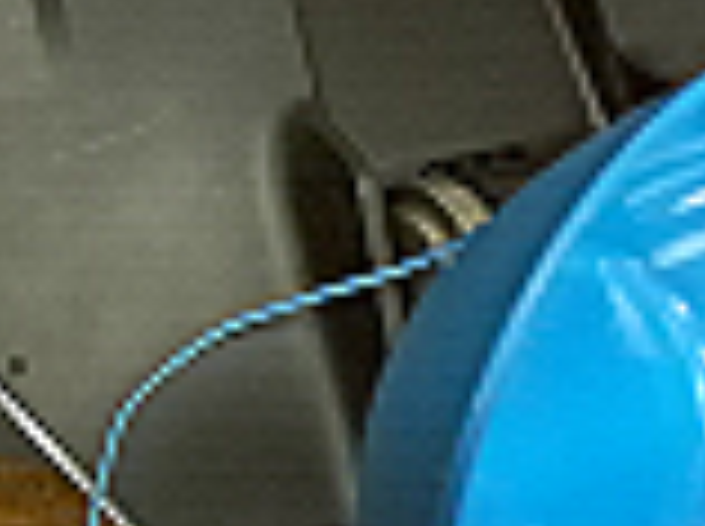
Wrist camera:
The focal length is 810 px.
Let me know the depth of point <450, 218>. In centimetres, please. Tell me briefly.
The z-distance from the camera to point <450, 218> is 38 centimetres.
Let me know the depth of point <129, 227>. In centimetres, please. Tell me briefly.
The z-distance from the camera to point <129, 227> is 40 centimetres.
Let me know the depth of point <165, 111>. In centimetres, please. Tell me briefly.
The z-distance from the camera to point <165, 111> is 41 centimetres.
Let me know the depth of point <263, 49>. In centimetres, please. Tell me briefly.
The z-distance from the camera to point <263, 49> is 43 centimetres.
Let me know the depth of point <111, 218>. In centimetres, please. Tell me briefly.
The z-distance from the camera to point <111, 218> is 39 centimetres.
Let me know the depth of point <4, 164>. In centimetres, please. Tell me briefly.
The z-distance from the camera to point <4, 164> is 38 centimetres.
